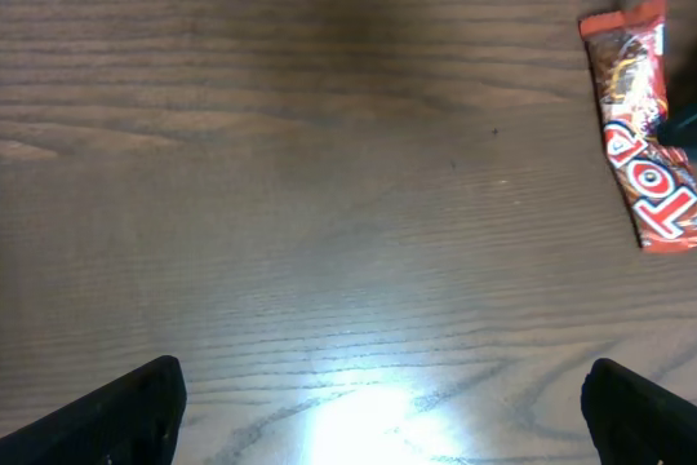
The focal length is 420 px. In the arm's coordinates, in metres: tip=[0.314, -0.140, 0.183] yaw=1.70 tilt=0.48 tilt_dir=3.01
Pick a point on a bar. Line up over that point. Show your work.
Bar: pixel (648, 144)
Where the gripper would land: (342, 285)
Offset right in the image ≈ 0.217 m
Offset up in the image ≈ 0.102 m
Image right, in the arm's axes = (cos(yaw), sin(yaw)) = (cos(1.70), sin(1.70)) = (-0.129, 0.992)
Image up, in the arm's axes = (-sin(yaw), cos(yaw)) = (-0.992, -0.129)
Move = offset right * image right + offset up * image up = 0.217 * (-0.129, 0.992) + 0.102 * (-0.992, -0.129) = (-0.129, 0.202) m
New position = tip + move = (0.314, -0.140) + (-0.129, 0.202) = (0.185, 0.062) m
Distance to move = sqrt((-0.129)^2 + 0.202^2) = 0.240 m
Lined up to begin with (within 0.02 m)? 0.240 >= 0.02, so no
